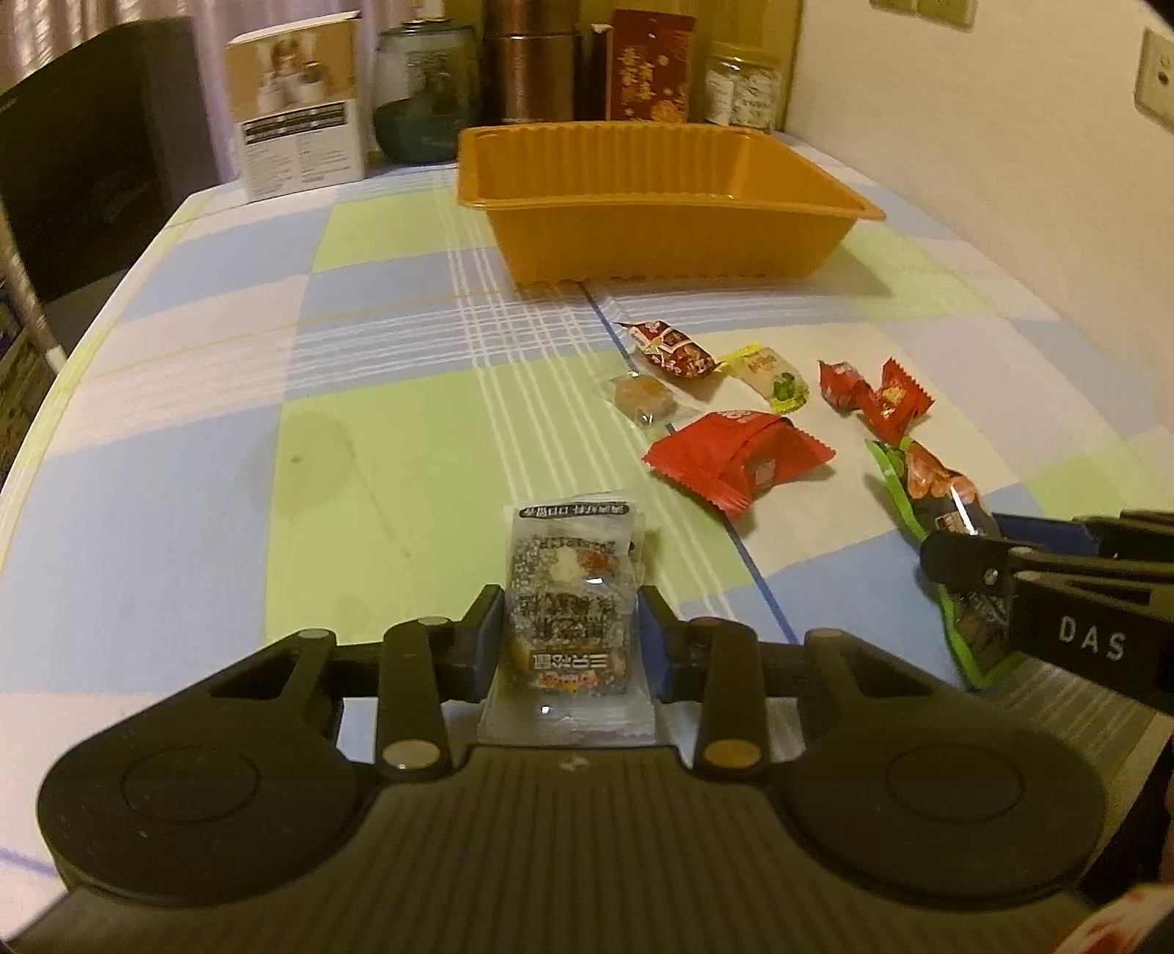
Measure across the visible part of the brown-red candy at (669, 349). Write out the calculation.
Physical size ≈ 4.6 cm
Edges: (627, 323), (708, 374)
Apparent size = √((708 - 627)² + (374 - 323)²) = 96 px
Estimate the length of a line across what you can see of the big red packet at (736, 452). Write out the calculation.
Physical size ≈ 3.7 cm
Edges: (711, 412), (762, 492)
Apparent size = √((762 - 711)² + (492 - 412)²) = 95 px
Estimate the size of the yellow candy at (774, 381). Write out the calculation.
Physical size ≈ 4.3 cm
Edges: (735, 350), (804, 405)
Apparent size = √((804 - 735)² + (405 - 350)²) = 88 px
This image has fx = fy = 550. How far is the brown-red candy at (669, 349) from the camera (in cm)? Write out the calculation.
Distance = focal length · physical size / apparent size = 550 · 4.6 / 96 = 26.4 cm
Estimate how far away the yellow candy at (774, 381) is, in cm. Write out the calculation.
Distance = focal length · physical size / apparent size = 550 · 4.3 / 88 = 26.9 cm
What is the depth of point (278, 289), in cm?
32.3
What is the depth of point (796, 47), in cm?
58.9
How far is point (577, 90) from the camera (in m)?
0.52
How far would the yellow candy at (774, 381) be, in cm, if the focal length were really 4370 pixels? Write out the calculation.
Distance = focal length · physical size / apparent size = 4370 · 4.3 / 88 = 213.5 cm
